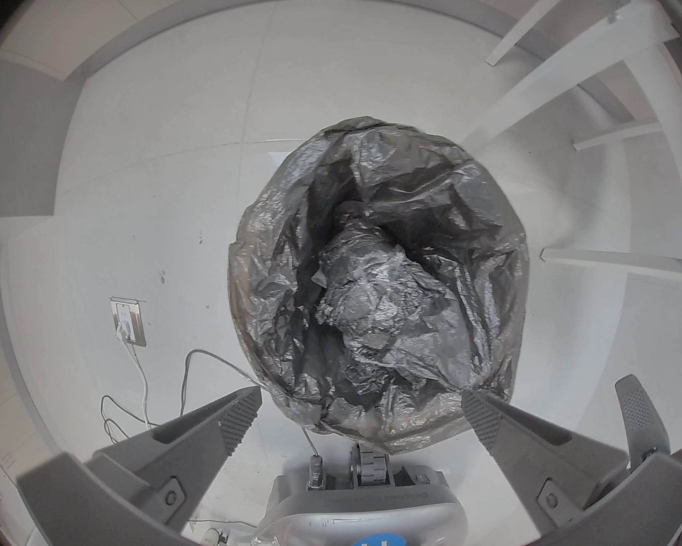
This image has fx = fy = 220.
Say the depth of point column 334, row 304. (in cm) roughly 17.8 centimeters
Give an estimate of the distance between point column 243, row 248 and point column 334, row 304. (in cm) roughly 8.5 centimeters
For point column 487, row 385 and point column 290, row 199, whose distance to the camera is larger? point column 487, row 385
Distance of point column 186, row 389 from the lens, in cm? roughly 42.4 centimeters
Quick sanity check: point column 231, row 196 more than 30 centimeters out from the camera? yes
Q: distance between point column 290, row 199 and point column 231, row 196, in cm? roughly 31.6 centimeters
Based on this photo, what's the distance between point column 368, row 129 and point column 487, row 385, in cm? roughly 22.7 centimeters
